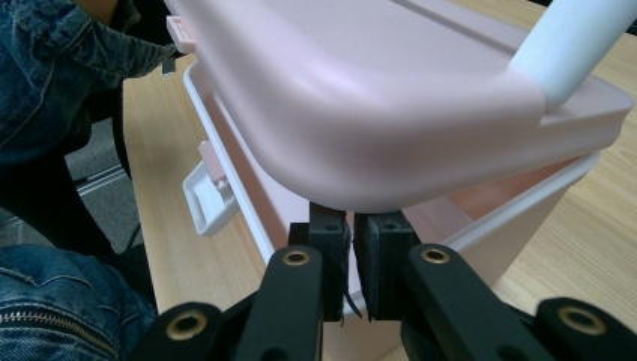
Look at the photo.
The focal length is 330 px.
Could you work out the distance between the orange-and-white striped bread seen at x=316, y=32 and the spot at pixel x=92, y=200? not in this picture
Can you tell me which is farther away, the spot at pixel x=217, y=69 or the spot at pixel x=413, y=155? the spot at pixel x=217, y=69
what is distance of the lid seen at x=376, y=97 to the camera about 2.7 inches
